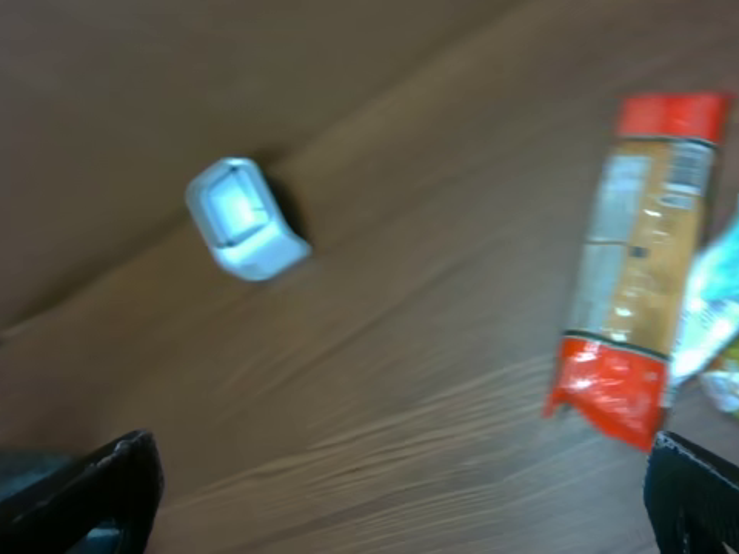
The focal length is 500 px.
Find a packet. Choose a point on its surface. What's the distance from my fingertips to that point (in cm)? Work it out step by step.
Where the fingertips would meet: at (399, 458), depth ≈ 9.5 cm
Packet: at (648, 208), depth ≈ 40.2 cm
Ahead = object depth − fingertip depth = 40.2 − 9.5 = 30.7 cm
Right of the fingertips ≈ 20.1 cm
Down from the fingertips ≈ -8.8 cm
Distance = √(ahead² + right² + down²) = √(30.7² + 20.1² + (-8.8)²) = 37.7 cm
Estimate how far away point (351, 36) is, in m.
0.547
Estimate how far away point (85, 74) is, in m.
0.497
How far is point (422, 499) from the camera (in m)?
0.475
